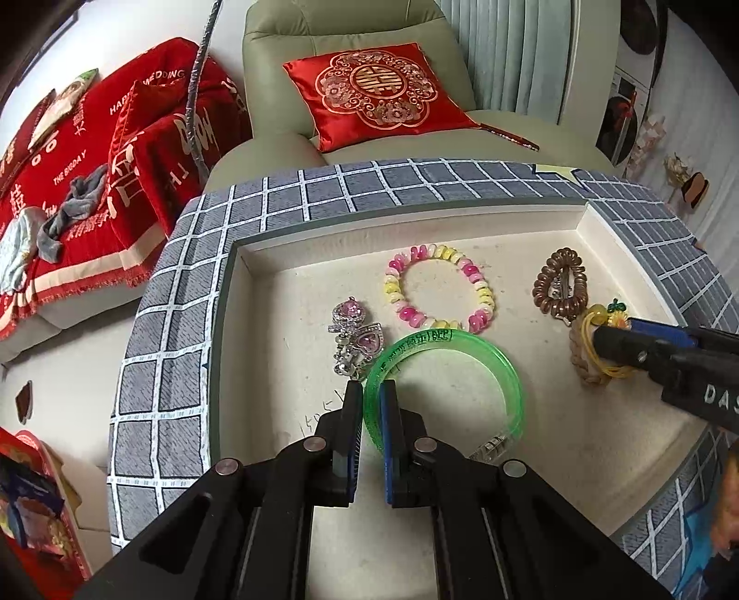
Is the point at (517,240) nearer than 9.8 cm to the camera or not? (Y/N)

N.

Is the point at (466,130) nearer the camera than the point at (198,372), or is it the reverse?

point at (198,372)

From the camera, how far is the point at (390,79) (cm)? A rough figure will do. Digits only.

54

The point at (268,228) and the point at (584,306): which is further from the camera?

point at (268,228)

What's the depth of the point at (158,368) in this frame (cm)? A rough figure will do. Digits only.

15

